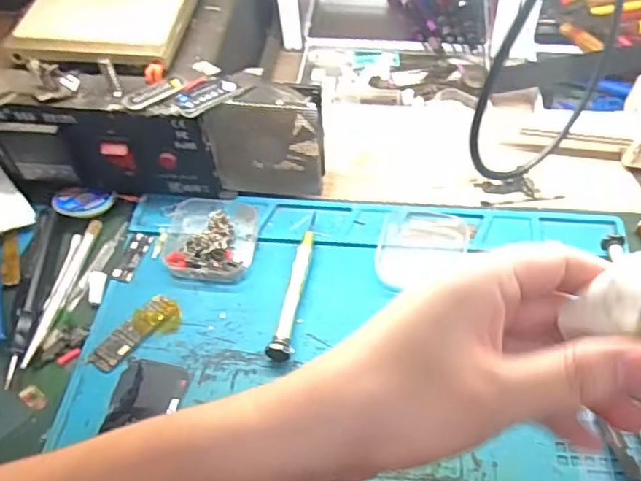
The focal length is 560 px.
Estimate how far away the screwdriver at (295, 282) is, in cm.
39.5
